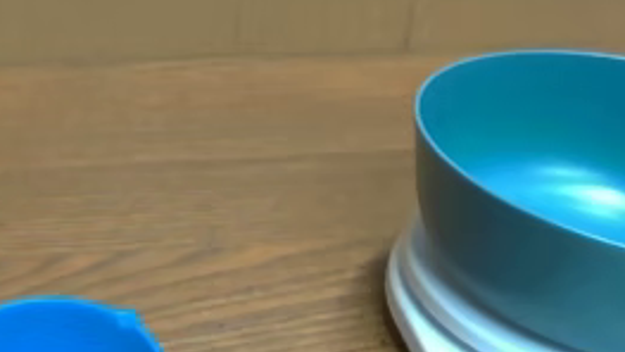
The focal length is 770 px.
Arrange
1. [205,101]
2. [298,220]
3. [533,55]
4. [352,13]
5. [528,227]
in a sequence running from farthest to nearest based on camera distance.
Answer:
1. [352,13]
2. [205,101]
3. [298,220]
4. [533,55]
5. [528,227]

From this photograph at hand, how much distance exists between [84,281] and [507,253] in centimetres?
19.6

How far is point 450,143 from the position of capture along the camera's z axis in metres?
0.385

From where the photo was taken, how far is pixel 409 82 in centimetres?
62.3

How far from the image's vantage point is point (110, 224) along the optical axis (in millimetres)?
414

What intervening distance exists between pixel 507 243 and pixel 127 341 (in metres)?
0.140

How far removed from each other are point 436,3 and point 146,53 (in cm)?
24.2

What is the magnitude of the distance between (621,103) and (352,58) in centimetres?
28.0

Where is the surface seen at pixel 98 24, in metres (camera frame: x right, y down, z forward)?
(-0.167, -0.119, 0.587)

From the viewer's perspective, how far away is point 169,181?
0.460m

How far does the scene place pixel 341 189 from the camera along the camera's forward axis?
476 millimetres

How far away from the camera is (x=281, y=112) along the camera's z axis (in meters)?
0.556

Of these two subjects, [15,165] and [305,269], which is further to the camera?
[15,165]

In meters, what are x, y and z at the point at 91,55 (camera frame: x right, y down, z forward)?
(-0.176, -0.096, 0.599)

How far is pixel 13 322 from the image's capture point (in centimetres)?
27.0

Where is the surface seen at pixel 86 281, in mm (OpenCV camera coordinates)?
(-111, 53, 372)

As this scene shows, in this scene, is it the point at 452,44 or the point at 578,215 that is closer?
the point at 578,215

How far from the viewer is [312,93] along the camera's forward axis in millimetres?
589

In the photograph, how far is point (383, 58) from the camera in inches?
26.09

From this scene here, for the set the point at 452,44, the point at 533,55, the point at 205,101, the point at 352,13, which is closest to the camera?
the point at 533,55

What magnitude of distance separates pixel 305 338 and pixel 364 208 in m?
0.119

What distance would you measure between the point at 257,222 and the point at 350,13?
0.901ft
